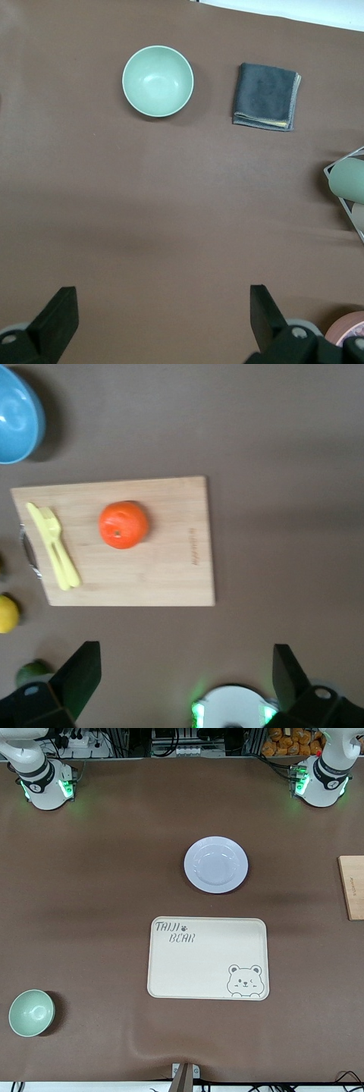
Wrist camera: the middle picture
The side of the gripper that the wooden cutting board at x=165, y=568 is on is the left.
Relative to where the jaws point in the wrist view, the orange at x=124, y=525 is 3 in up.
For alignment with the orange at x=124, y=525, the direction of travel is left.
